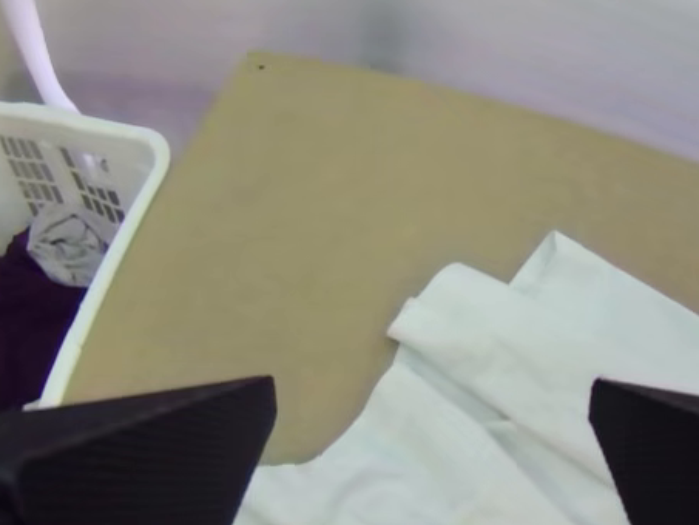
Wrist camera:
1. I'd like the distance from the camera to the surface at (327,476).
A) 16.1 centimeters
B) 31.6 centimeters
C) 11.5 centimeters
D) 22.6 centimeters
B
2. depth of the surface at (13,261)
A) 31.7 centimeters
B) 57.4 centimeters
B
3. I'd like the distance from the camera to the surface at (128,287).
A) 40.9 centimeters
B) 8.5 centimeters
C) 18.6 centimeters
D) 3.9 centimeters
A
4. Estimate how far from the lens the surface at (608,372) is.
A) 36.1 centimeters
B) 21.3 centimeters
A
